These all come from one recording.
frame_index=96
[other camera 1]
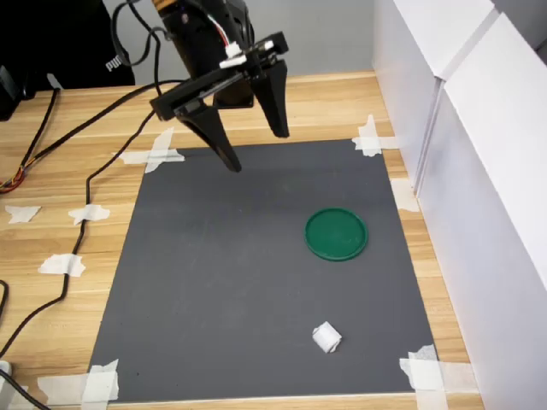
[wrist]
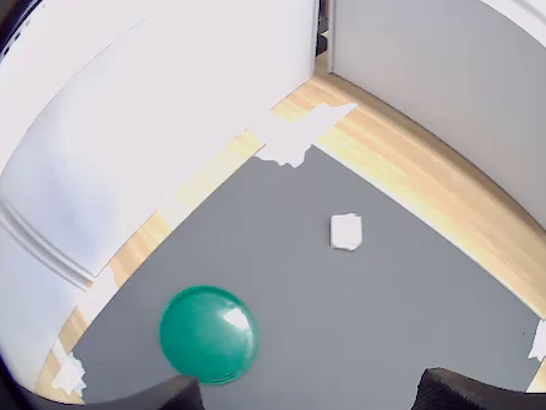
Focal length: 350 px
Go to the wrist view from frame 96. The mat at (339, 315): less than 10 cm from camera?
no
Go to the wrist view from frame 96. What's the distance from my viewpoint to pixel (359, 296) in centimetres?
approximately 26.6 cm
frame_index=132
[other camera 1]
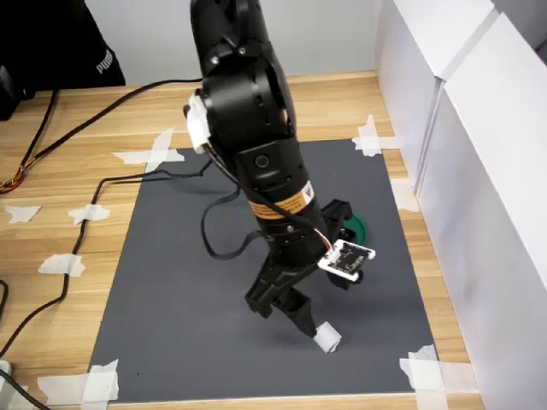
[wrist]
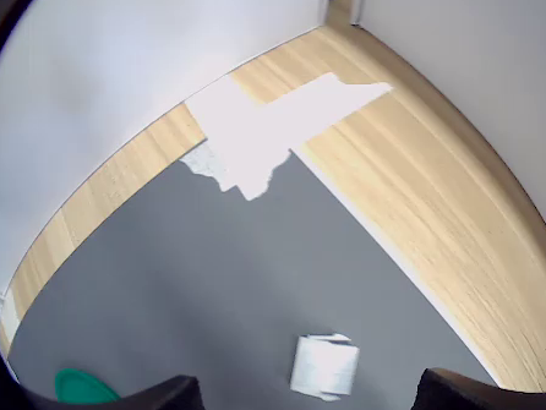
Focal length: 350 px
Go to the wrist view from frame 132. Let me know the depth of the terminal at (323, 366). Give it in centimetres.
approximately 12.7 cm
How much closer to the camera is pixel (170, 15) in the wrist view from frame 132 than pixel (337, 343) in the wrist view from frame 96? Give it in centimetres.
12.4 cm
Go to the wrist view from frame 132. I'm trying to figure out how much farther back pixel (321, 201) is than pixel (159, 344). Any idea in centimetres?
approximately 2.3 cm
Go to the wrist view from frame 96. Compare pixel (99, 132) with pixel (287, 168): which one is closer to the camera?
pixel (99, 132)
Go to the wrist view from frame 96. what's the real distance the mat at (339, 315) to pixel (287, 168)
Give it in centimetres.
approximately 14.7 cm
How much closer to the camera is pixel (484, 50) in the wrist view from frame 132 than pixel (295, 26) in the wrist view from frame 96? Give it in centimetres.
17.5 cm
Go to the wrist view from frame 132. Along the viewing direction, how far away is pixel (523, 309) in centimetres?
approximately 13.4 cm
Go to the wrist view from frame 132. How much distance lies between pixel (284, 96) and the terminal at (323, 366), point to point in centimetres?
approximately 14.0 cm
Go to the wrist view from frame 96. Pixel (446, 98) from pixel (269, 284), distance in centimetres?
approximately 23.9 cm
